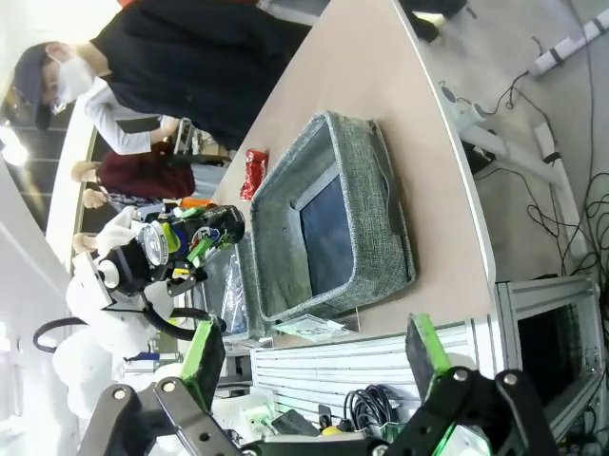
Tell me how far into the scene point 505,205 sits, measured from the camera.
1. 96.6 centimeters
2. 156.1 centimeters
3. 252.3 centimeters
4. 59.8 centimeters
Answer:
1.
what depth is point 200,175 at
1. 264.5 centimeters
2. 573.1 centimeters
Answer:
1.
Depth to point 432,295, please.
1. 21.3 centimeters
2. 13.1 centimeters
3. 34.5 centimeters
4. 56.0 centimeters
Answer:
3.
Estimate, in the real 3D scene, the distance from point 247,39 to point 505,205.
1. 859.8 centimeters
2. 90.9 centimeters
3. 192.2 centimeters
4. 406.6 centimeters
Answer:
2.
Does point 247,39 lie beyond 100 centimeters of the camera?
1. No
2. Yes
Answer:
1.
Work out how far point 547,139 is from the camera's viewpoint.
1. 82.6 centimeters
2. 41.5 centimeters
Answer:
1.
